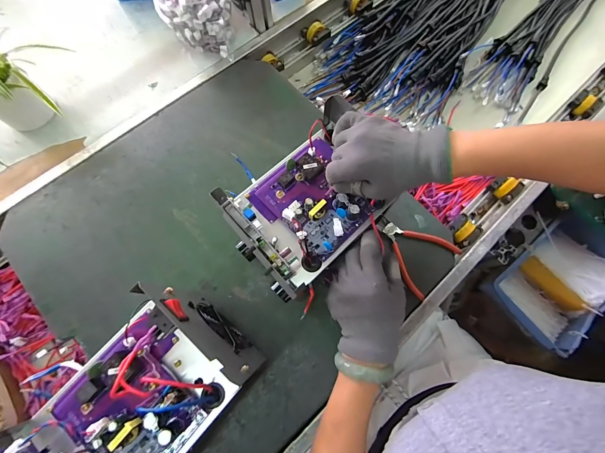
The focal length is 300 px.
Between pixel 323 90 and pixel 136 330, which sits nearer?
pixel 136 330

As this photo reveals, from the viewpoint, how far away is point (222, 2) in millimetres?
563

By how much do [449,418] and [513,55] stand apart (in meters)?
0.806

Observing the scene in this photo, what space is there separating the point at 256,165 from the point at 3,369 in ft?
1.805

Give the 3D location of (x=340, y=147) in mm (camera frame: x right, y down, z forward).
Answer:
(43, -88, 329)

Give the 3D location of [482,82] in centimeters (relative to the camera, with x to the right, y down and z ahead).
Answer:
(43.8, -35.1, 69.2)

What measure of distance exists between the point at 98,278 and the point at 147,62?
46.6 centimetres

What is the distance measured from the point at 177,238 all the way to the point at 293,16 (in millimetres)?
561

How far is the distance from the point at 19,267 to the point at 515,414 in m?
0.708

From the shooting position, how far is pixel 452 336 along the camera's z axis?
1.881 feet

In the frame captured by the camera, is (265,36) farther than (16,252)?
Yes

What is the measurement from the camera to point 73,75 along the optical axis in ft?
2.073

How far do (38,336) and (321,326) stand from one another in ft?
1.670

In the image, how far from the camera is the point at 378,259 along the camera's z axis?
34.5cm

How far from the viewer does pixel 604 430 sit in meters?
0.198

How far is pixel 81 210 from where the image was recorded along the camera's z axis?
0.554m

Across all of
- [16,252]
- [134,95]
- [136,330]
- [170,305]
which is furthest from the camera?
[134,95]

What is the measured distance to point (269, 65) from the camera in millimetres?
637

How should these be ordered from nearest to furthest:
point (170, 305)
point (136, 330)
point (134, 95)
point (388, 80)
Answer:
point (170, 305) < point (136, 330) < point (134, 95) < point (388, 80)

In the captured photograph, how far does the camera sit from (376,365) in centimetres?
34.2

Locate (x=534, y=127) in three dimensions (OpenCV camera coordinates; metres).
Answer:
(0.225, -0.096, 0.275)

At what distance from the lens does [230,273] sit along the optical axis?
1.706 ft

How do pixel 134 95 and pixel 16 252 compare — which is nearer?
pixel 16 252
